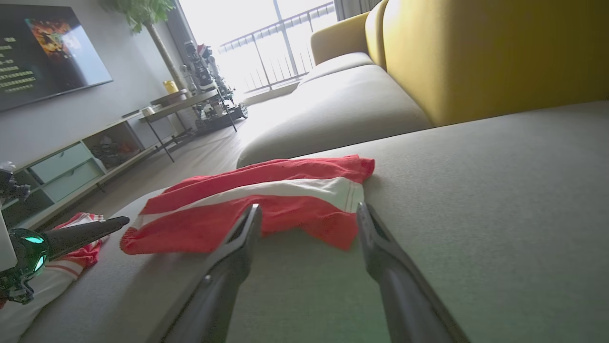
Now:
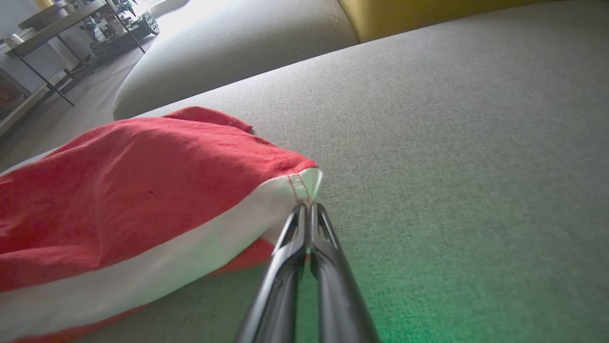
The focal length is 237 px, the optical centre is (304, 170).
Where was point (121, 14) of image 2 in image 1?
[222, 102]
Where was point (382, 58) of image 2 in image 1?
[469, 133]
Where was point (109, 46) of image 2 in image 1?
[209, 123]
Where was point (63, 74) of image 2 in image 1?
[170, 139]
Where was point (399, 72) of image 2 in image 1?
[484, 140]
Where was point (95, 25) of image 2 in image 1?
[203, 107]
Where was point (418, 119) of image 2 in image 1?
[505, 164]
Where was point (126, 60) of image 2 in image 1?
[220, 134]
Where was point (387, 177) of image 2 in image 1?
[490, 191]
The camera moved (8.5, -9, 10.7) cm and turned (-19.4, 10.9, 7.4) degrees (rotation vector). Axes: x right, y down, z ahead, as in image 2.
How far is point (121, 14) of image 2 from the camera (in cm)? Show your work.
In image 1: (222, 102)
Lens distortion: too large to triangulate
Depth ≈ 215.6 cm
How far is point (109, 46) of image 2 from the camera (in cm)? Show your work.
In image 1: (209, 123)
Lens distortion: too large to triangulate
Depth ≈ 216.9 cm
